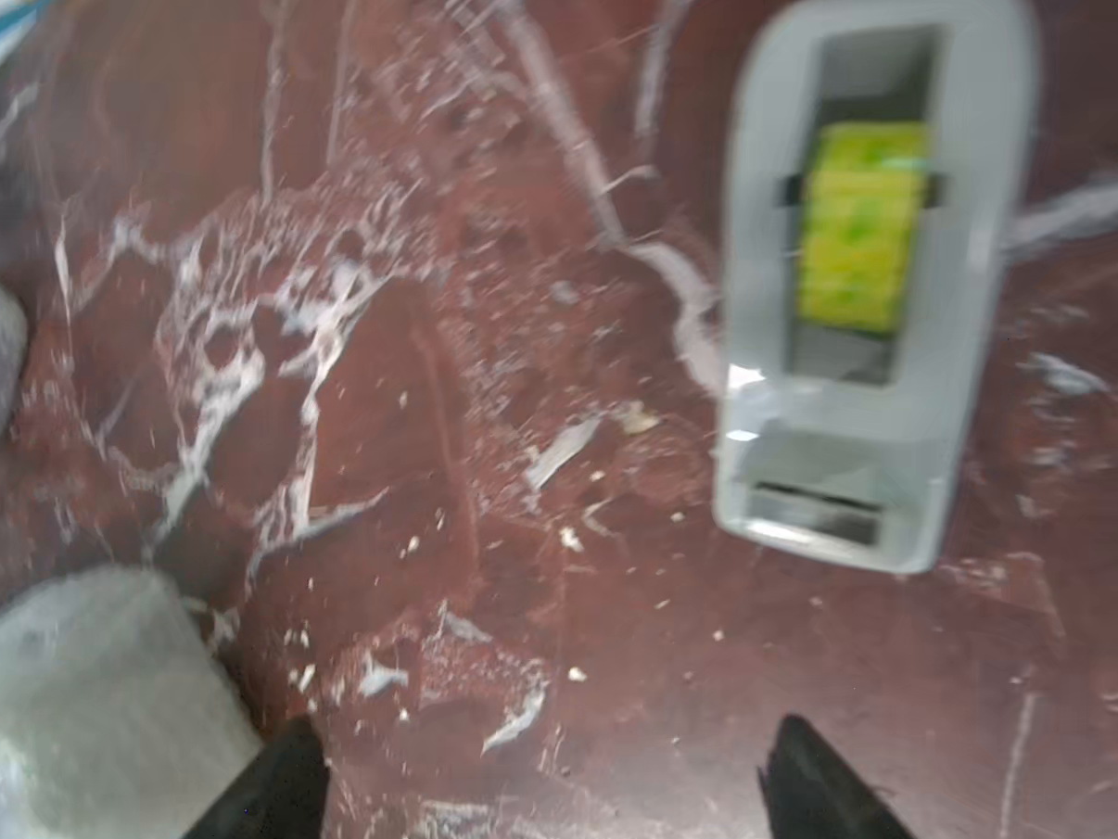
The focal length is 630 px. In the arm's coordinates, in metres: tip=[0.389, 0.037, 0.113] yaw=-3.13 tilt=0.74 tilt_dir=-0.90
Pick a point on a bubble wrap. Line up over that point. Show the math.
Bubble wrap: at (82, 718)
Spot straight below the gripper: (713, 612)
Offset right in the picture: about -0.205 m
Offset up in the picture: about -0.046 m
Picture right, in the arm's axes = (cos(yaw), sin(yaw)) = (cos(-3.13), sin(-3.13)) = (-1.000, -0.012)
Picture up, in the arm's axes = (-sin(yaw), cos(yaw)) = (0.012, -1.000)
Move = offset right * picture right + offset up * picture up = -0.205 * (-1.000, -0.012) + (-0.046) * (0.012, -1.000) = (0.204, 0.048) m
Goal = tip + move = (0.389, 0.037) + (0.204, 0.048) = (0.593, 0.085) m
Length of the move = sqrt(0.204^2 + 0.048^2) = 0.210 m
Lined up before moving (within 0.02 m)? 0.210 >= 0.02, so no
